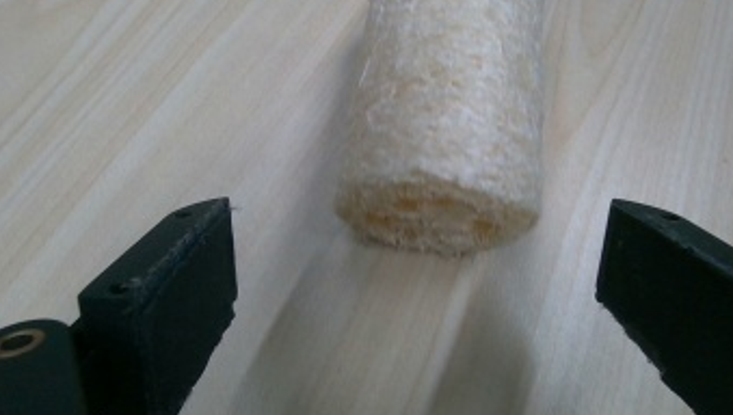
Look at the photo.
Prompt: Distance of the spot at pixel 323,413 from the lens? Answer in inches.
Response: about 4.5 in

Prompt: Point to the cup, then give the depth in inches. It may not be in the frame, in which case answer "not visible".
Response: not visible

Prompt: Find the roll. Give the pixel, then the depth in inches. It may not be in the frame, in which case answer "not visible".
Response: 452,98, 3.7 in

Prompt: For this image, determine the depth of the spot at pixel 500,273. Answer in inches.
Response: about 5.1 in

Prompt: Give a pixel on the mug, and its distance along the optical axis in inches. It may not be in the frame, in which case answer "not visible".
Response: not visible

